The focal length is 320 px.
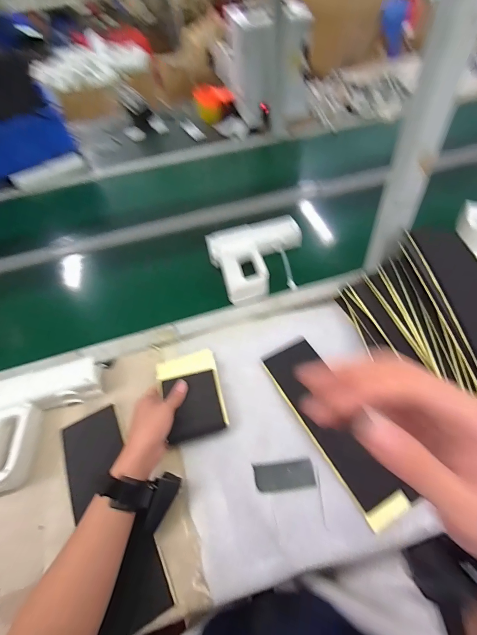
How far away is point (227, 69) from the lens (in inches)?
50.27

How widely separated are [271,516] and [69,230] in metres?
1.216

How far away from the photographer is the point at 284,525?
0.433 metres

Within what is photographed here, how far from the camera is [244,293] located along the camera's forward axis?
2.201 feet

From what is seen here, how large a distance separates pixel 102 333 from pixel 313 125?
1.031 m

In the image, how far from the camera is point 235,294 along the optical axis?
2.199 feet

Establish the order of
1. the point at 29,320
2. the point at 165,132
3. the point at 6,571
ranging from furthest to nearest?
the point at 165,132, the point at 29,320, the point at 6,571

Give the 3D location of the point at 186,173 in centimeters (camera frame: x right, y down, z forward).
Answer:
(-18.7, -52.5, 119.9)

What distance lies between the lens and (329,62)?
176.9 centimetres

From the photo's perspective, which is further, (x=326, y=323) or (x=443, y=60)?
(x=326, y=323)

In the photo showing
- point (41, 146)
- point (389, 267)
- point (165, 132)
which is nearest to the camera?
point (389, 267)

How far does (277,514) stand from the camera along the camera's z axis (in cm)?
44.1

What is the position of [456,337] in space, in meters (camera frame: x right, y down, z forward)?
(0.296, 0.028, 0.423)

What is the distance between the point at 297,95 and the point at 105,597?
51.86 inches

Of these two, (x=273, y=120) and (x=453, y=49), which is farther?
(x=273, y=120)

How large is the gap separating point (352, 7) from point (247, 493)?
2.228 m

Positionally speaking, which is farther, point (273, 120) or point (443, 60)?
point (273, 120)

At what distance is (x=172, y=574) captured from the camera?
1.372ft

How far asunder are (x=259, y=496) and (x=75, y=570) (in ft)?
0.763

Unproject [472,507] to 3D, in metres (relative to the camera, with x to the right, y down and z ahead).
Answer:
(0.111, 0.090, 0.146)

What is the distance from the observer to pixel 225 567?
41.7cm

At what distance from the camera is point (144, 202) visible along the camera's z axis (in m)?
1.238

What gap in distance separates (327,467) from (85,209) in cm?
121.1
